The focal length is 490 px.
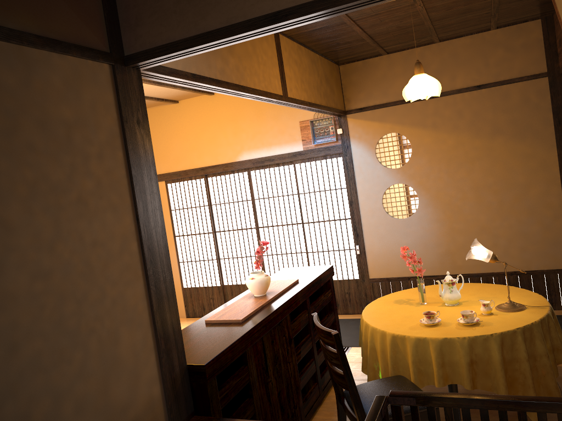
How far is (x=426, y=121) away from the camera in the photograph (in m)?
5.49

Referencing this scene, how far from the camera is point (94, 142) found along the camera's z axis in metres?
2.04

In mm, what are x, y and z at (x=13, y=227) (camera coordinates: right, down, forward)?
(-911, 107, 1657)

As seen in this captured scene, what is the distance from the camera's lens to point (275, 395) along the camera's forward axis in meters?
3.08

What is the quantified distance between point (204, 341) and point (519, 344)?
1905 millimetres

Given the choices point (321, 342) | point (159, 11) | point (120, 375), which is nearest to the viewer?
point (120, 375)

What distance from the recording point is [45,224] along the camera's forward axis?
1.78 m

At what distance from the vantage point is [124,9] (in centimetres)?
224

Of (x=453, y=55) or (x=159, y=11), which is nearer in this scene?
(x=159, y=11)

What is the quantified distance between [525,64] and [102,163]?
15.1 ft

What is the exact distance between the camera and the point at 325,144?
5.96m

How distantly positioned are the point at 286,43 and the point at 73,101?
8.71 ft

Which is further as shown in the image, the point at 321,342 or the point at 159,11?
the point at 321,342

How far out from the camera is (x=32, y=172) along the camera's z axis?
1752mm

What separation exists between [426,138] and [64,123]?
4390 millimetres

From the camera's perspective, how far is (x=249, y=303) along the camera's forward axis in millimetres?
3368

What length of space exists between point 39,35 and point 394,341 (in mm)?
2672

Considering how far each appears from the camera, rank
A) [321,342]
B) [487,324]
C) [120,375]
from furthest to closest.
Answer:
1. [487,324]
2. [321,342]
3. [120,375]

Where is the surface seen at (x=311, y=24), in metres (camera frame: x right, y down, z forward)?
(0.25, -1.43, 4.05)

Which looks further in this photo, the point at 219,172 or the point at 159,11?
the point at 219,172

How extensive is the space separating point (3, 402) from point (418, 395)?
56.5 inches

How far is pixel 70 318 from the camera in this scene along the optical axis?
72.0 inches

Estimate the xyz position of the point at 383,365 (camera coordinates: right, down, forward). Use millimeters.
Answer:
(699, 1156, 3324)
